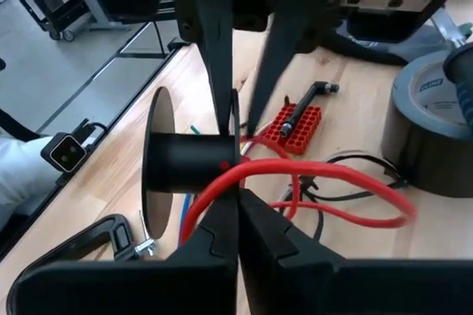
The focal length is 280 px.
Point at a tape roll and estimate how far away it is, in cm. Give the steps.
Location: (429, 148)
Edges: (402, 70), (453, 197)
Apparent size = √((453 − 402)² + (197 − 70)²) = 137 px
Real size ≈ 11.5 cm
Depth = focal length × real size / apparent size = 280 × 11.5 / 137 = 23.5 cm
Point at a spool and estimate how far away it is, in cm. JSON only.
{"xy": [186, 158], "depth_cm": 11.8}
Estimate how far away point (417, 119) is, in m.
0.21
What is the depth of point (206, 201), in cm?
9.9
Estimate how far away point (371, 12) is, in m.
0.17
